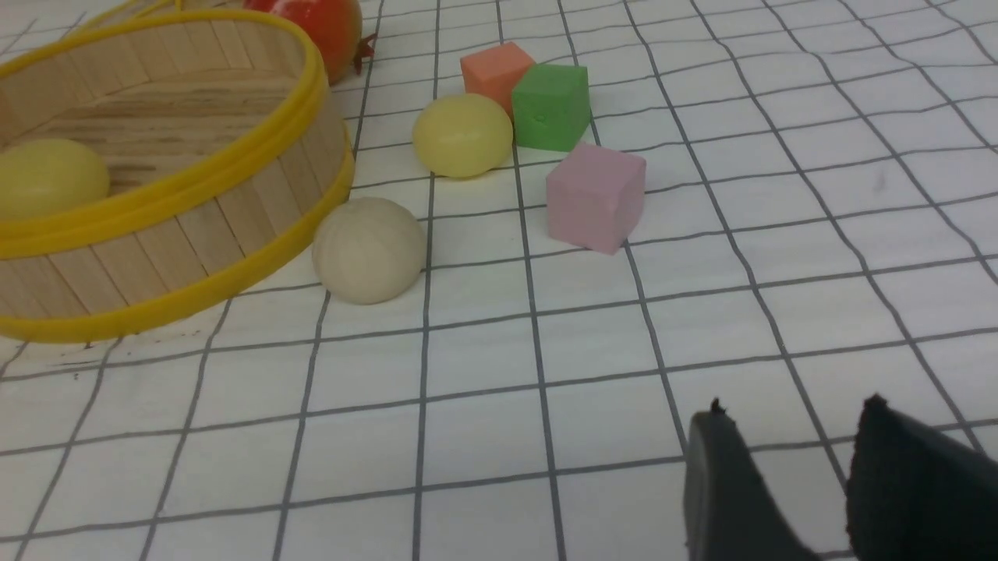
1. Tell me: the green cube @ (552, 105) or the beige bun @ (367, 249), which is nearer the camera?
the beige bun
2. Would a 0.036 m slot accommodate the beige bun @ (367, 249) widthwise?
no
